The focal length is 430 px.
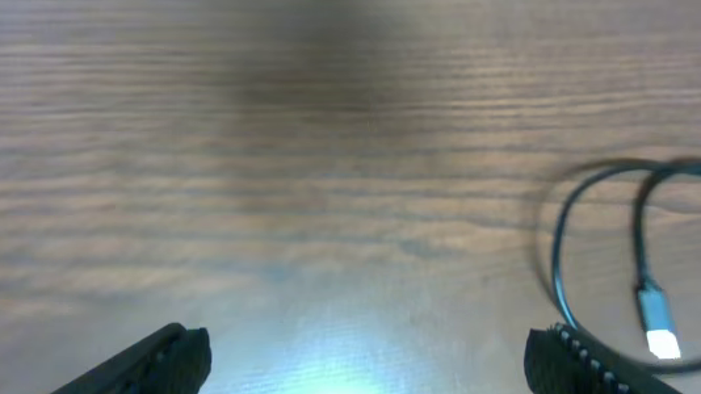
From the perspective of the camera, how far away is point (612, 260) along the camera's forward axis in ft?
0.85

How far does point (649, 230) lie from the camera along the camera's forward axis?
26.6 cm

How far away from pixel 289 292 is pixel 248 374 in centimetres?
4.8

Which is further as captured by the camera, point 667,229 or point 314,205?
point 667,229

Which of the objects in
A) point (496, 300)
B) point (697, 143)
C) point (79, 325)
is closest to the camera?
point (79, 325)

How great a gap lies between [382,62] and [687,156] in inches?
8.48

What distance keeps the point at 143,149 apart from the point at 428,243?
0.17 metres

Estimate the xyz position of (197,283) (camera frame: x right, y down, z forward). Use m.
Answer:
(-0.081, 0.046, 0.230)

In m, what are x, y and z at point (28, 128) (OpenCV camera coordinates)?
(-0.167, -0.036, 0.227)

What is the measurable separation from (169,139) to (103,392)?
7.34 inches

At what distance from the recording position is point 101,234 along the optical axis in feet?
0.74

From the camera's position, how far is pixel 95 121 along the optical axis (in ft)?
0.76

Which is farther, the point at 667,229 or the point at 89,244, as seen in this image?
the point at 667,229

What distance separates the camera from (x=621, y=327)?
25.7cm

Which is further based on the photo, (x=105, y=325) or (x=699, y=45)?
(x=699, y=45)

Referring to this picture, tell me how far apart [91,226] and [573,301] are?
0.910 feet

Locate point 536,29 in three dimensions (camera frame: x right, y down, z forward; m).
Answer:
(0.120, -0.108, 0.269)

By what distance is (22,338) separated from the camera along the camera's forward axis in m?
0.22

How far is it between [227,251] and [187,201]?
0.03 m

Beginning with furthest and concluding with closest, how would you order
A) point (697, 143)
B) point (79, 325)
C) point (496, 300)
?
point (697, 143)
point (496, 300)
point (79, 325)

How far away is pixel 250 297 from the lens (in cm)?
23.2

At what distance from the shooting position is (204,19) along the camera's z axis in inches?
9.58

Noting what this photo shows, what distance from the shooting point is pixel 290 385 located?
23.1cm
